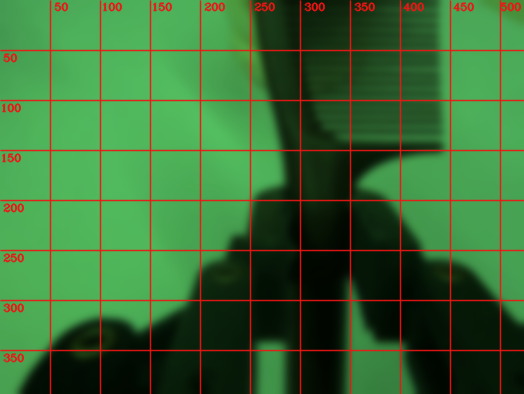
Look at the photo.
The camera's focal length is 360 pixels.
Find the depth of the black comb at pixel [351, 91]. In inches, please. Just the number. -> 3.7
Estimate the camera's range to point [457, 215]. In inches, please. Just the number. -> 7.7
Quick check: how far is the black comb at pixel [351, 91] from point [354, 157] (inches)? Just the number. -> 0.7
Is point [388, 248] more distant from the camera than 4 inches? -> No.
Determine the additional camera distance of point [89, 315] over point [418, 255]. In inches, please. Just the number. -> 4.6
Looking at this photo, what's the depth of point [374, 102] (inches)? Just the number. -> 3.7
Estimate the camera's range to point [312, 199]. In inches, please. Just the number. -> 3.7
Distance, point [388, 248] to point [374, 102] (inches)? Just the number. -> 1.7
